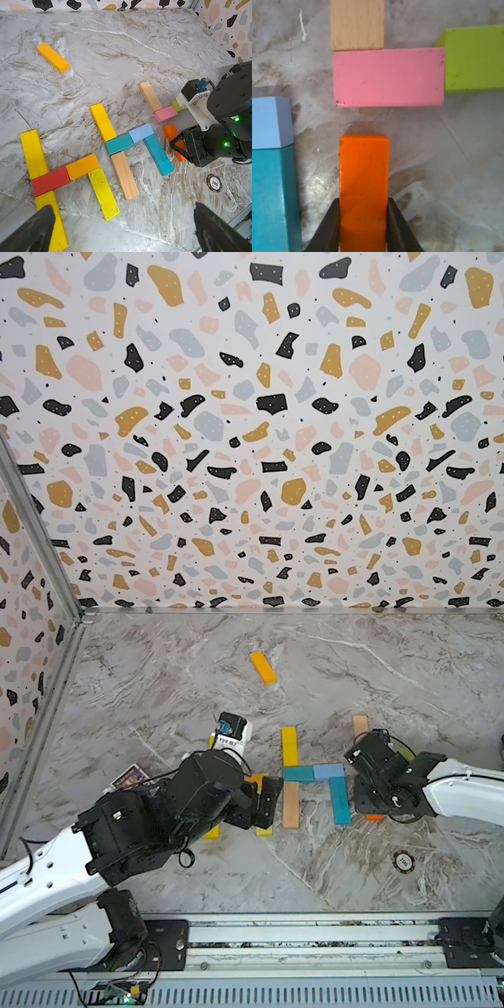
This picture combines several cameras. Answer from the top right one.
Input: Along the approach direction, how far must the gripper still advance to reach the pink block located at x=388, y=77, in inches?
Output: 0.7 in along the approach axis.
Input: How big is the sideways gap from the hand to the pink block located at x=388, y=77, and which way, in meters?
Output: 0.013 m right.
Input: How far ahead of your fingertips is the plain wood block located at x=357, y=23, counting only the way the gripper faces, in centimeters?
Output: Around 2.8 cm to go.
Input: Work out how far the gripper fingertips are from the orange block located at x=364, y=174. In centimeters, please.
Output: Distance is 2.8 cm.
